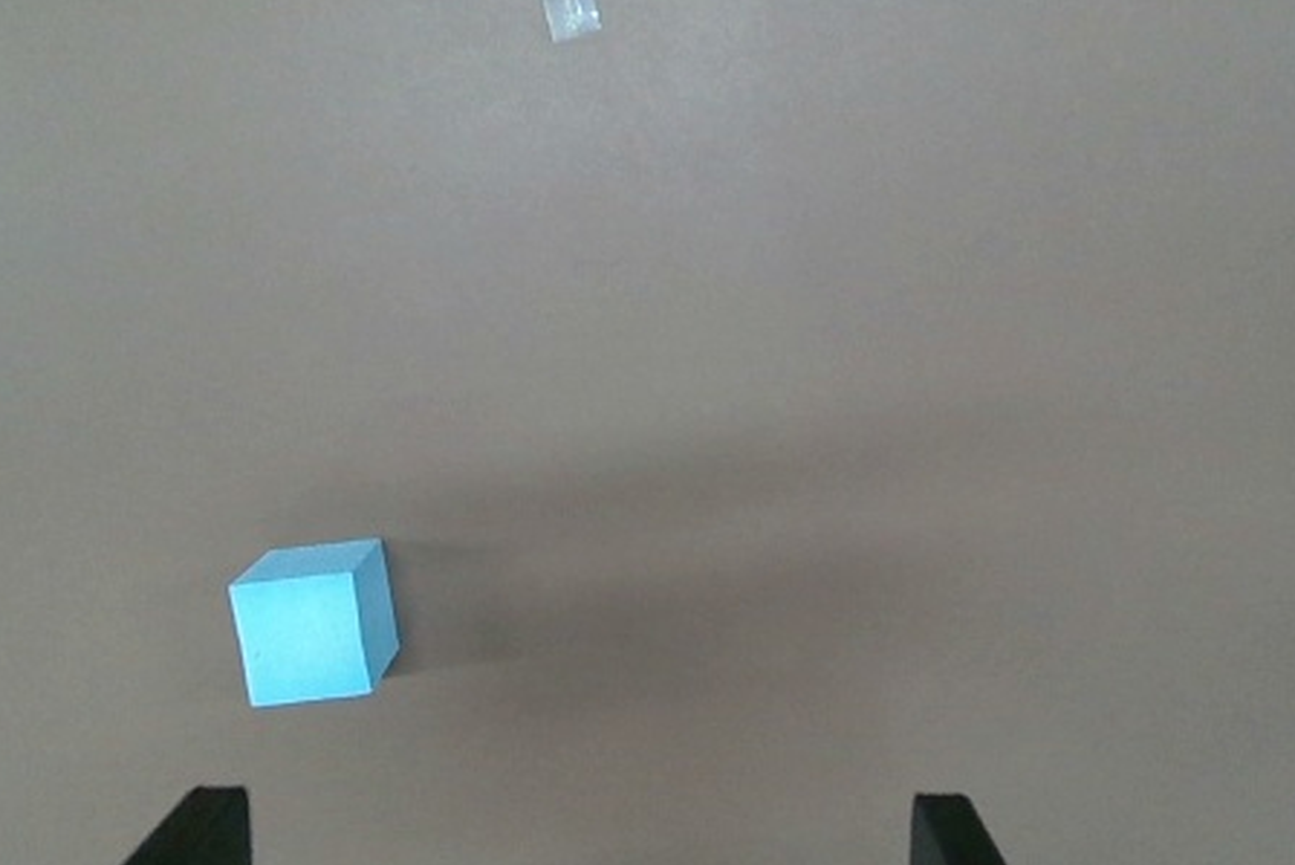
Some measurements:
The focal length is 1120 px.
- Before I do anything, I need to know how wide the small light sky-blue matte cube is. (in mm)
- 72 millimetres
